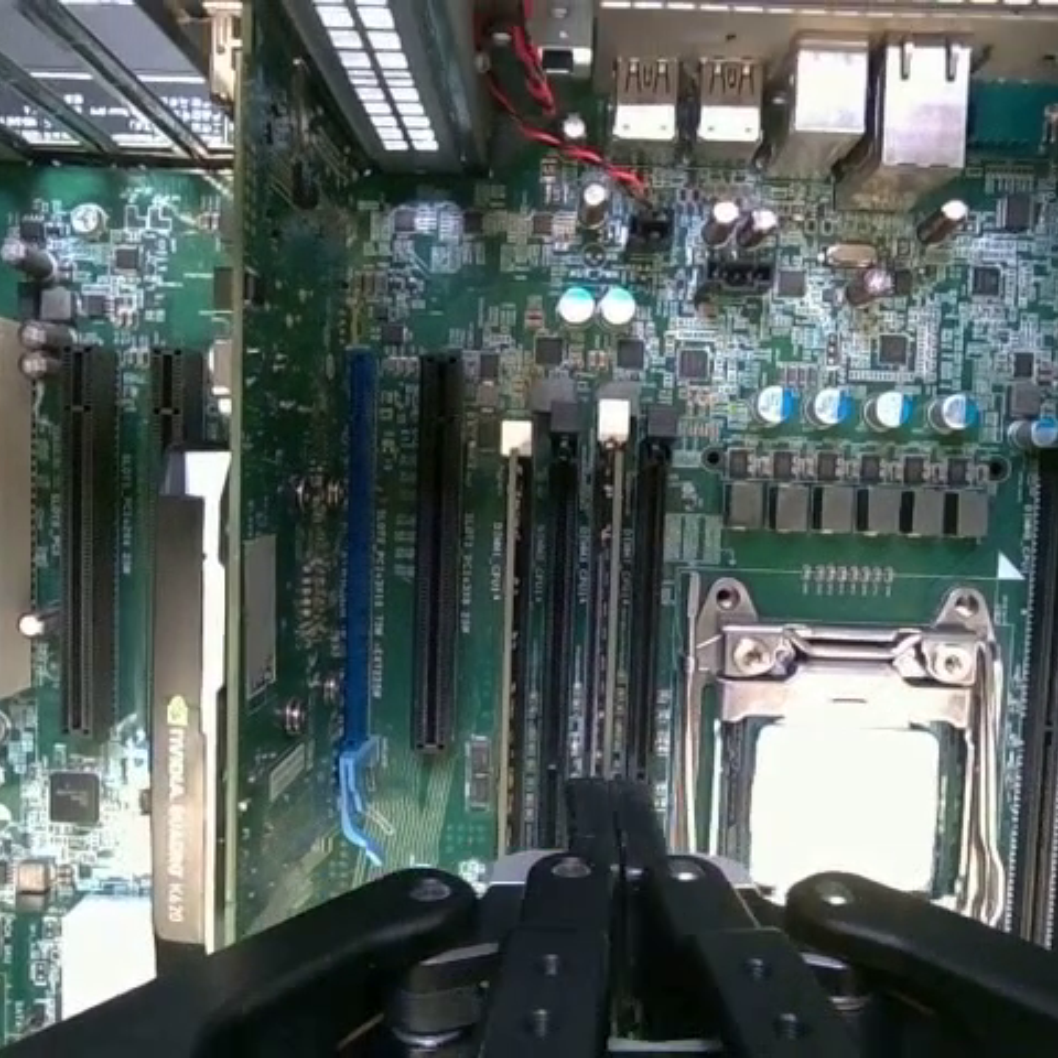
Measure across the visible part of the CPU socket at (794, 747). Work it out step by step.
True size ~ 7.5 cm
Opposite edges: (676, 743), (998, 755)
Apparent size = sqrt((998 - 676)**2 + (755 - 743)**2) = 322 px
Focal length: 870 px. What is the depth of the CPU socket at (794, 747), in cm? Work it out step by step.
Distance = focal length * true size / apparent size = 870 * 7.5 / 322 = 20.3 cm
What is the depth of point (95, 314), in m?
0.20
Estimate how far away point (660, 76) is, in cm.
18.0
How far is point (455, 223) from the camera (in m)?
0.20
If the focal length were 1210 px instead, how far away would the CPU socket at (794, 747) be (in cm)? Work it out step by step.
Distance = focal length * true size / apparent size = 1210 * 7.5 / 322 = 28.2 cm
